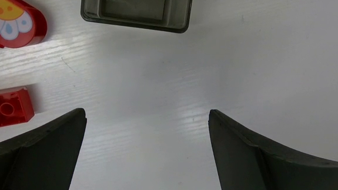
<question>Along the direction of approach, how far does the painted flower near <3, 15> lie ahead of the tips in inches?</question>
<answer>3.2 in</answer>
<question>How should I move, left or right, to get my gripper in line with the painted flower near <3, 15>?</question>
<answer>left</answer>
